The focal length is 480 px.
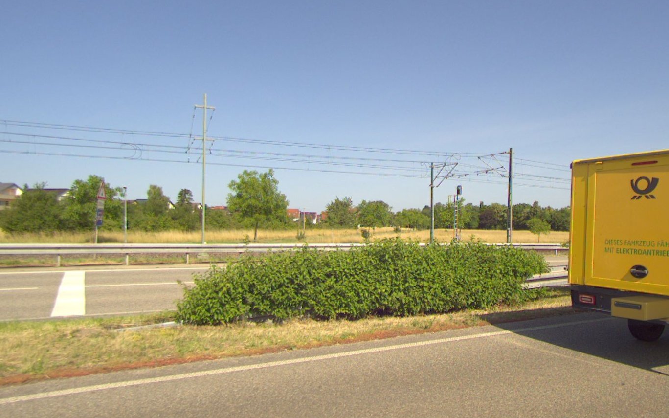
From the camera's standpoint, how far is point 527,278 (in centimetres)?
506

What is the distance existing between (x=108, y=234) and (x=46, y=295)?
39476 mm

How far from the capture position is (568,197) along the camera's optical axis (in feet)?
15.4

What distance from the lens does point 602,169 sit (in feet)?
14.4

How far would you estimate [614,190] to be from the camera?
4.29m

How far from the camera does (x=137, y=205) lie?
211 feet

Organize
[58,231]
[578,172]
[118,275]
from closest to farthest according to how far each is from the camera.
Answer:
[578,172] → [118,275] → [58,231]

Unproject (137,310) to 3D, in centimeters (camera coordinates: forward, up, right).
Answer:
(839, -167, -338)

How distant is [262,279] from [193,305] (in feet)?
3.74

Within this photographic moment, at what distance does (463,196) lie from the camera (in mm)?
52962

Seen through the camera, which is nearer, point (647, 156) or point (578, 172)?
point (647, 156)

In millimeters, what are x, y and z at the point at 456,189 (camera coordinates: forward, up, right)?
(44712, 1743, 11422)

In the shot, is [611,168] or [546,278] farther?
[546,278]

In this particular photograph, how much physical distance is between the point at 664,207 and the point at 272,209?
4126cm

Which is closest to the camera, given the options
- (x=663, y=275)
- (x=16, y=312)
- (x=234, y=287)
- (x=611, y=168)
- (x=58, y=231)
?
(x=663, y=275)

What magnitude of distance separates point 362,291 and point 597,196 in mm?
4476

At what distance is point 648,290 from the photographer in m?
3.99

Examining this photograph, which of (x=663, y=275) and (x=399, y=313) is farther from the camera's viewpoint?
(x=399, y=313)

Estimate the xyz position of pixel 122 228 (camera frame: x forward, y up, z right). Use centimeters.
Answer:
(5811, -223, -2506)

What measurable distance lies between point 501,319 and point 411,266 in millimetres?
2079

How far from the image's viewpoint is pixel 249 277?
7.82 m

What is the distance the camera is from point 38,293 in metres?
10.2

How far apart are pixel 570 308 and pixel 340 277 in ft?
13.9
